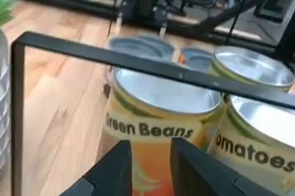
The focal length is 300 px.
Input: How far forward until the jaws are level with the bean can at column 149, row 145?
Output: 2.3 in
Input: aligned with the bean can at column 149, row 145 within 1.6 in? (yes/no)
Output: yes
